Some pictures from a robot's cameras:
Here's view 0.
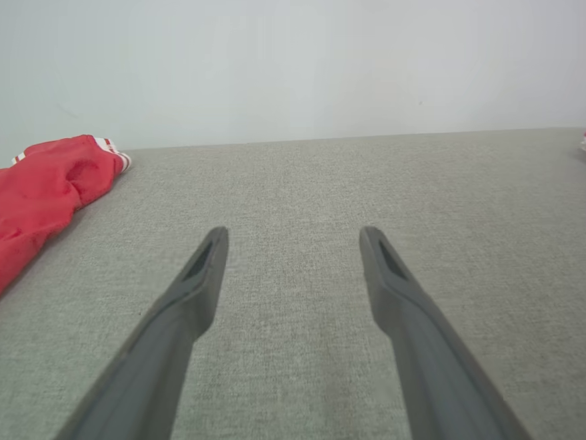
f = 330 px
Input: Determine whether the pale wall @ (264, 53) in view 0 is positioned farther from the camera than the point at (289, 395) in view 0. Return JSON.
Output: {"answer": true}
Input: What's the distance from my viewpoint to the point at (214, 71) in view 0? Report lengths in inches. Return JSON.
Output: {"answer_in": 19.2}
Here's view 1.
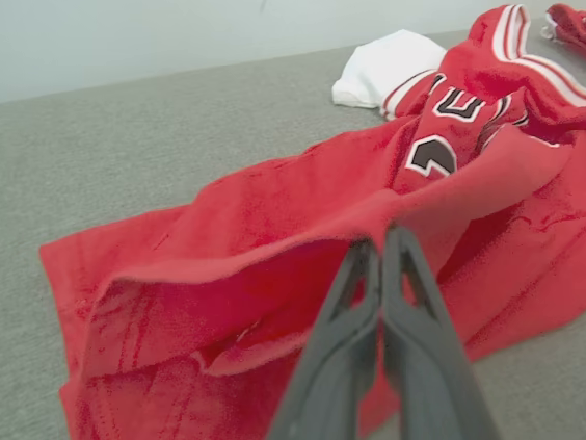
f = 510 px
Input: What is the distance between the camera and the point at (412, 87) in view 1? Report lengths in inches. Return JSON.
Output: {"answer_in": 13.6}
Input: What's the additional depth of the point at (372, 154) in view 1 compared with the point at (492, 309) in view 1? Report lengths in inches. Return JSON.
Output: {"answer_in": 2.6}
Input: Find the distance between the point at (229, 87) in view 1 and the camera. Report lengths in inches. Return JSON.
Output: {"answer_in": 16.6}
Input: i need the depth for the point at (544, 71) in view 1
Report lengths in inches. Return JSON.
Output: {"answer_in": 12.5}
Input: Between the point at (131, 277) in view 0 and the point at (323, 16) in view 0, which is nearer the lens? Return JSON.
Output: {"answer": "point at (131, 277) in view 0"}
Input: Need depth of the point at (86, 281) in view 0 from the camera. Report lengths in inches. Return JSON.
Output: {"answer_in": 7.9}
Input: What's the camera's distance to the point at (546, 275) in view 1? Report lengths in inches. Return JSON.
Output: {"answer_in": 9.5}
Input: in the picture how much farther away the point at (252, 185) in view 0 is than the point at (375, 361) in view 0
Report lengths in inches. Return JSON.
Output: {"answer_in": 5.2}
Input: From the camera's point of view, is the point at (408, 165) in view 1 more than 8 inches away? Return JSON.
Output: {"answer": true}
